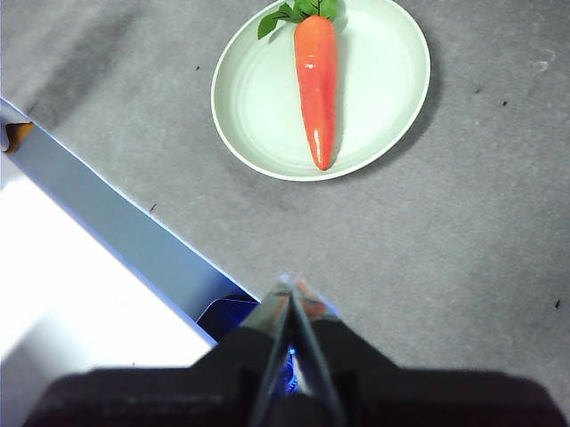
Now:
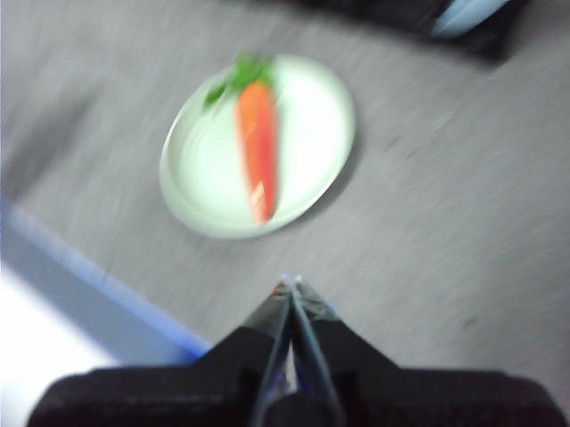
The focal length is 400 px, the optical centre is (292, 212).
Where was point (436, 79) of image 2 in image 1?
[541, 15]
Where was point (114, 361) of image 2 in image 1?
[158, 299]
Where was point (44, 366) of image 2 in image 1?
[87, 296]
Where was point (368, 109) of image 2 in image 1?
[454, 46]
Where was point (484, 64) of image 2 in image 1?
out of view
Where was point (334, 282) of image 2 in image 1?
[396, 243]
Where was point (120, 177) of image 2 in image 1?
[167, 105]
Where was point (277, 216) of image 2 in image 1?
[336, 164]
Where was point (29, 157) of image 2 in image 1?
[71, 74]
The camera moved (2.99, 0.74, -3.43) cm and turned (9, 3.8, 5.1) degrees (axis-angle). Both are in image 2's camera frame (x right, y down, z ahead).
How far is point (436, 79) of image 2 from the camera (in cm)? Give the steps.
Match in image 1: (541, 15)
Lens distortion: small
With the camera's turn undone = (541, 15) rotated by (-9, -3.8, -5.1) degrees = (478, 76)
Parallax in x = 478 - 436 = 42 px
Pixels from centre = 478 - 292 = 186 px
Depth = (focal length * move right - pixels from centre * move ahead) / parallax = (400 * 2.99 - 186 * (-3.43)) / 42 = (1196 - (-637.98)) / 42 = 1833.98 / 42 = 43.7 cm
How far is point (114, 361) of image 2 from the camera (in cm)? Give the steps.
Match in image 1: (158, 299)
Lens distortion: small
With the camera's turn undone = (158, 299) rotated by (-9, -3.8, -5.1) degrees = (132, 385)
Parallax in y = 385 - 361 = 24 px
Pixels from centre = 385 - 212 = 173 px
Depth = (focal length * move down - pixels from centre * move ahead) / parallax = (400 * 0.74 - 173 * (-3.43)) / 24 = (296 - (-593.39)) / 24 = 889.39 / 24 = 37.1 cm
